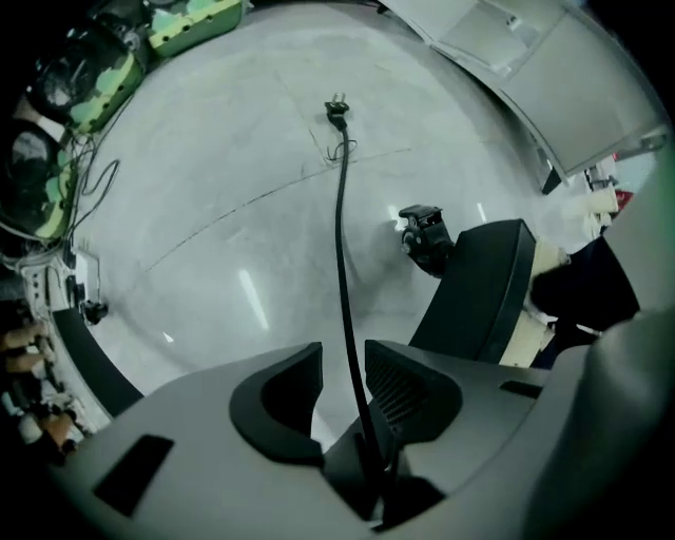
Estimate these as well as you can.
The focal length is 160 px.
### Given 30 cm, is the point at <204, 165> nearer the camera than that?
Options: No | Yes
Yes

### Given 30 cm, is the point at <257, 250> nearer the camera than that?
Options: No | Yes
Yes

### Given 20 cm, is the point at <309, 273> nearer the camera than that?
Options: Yes | No
Yes

### Given 20 cm, is the point at <223, 284> nearer the camera than that?
Options: Yes | No
Yes

### Given 30 cm, is the point at <364, 141> nearer the camera than that?
Options: No | Yes
Yes

### Given 30 cm, is the point at <262, 223> nearer the camera than that?
Options: Yes | No
Yes

### Based on this photo, what's the distance between the point at <204, 165> and the point at <257, 250>?
Options: 22.3 cm | 13.6 cm
13.6 cm

